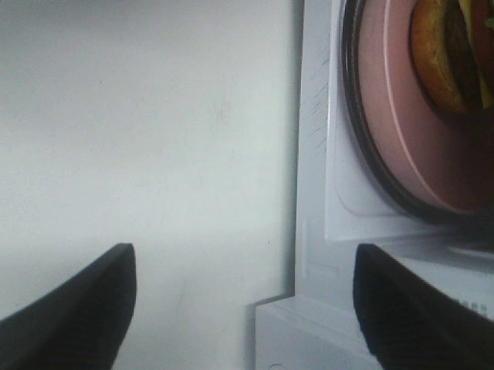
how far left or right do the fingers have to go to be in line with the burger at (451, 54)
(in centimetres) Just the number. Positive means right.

14.4

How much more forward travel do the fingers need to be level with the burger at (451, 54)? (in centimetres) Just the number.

17.4

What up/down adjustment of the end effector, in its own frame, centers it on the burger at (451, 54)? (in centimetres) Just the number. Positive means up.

5.2

